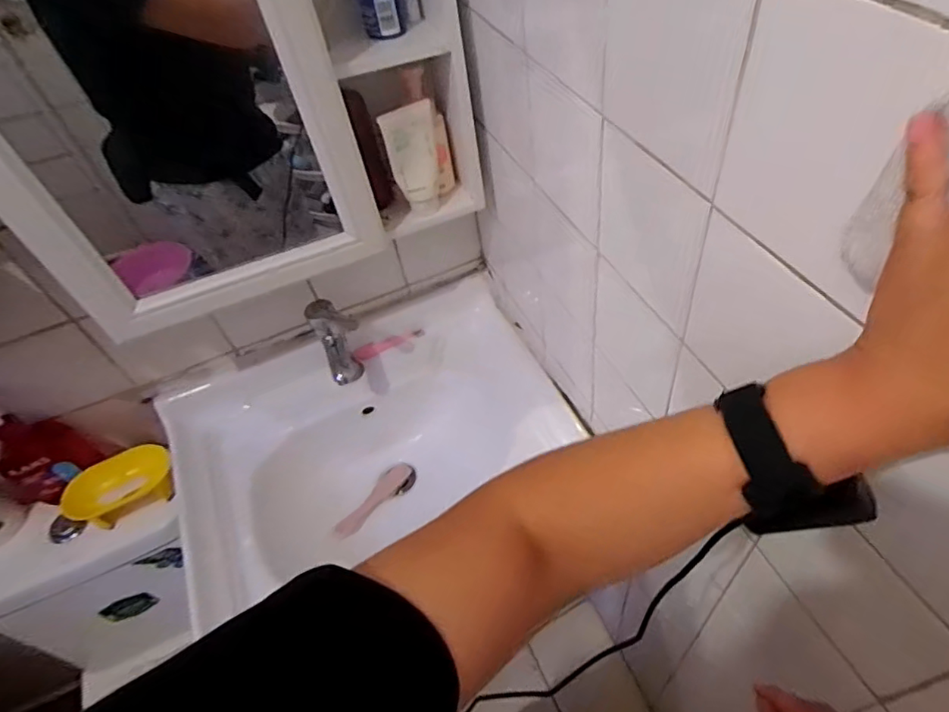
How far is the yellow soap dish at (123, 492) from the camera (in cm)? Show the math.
Edges: (60, 515), (171, 459)
Actual span ≈ 19.9 cm
Apparent span = √((171 - 60)² + (515 - 459)²) = 124 px
Focal length ≈ 560 px
Distance from the camera = focal length · actual span / apparent span = 560 · 19.9 / 124 = 89.9 cm
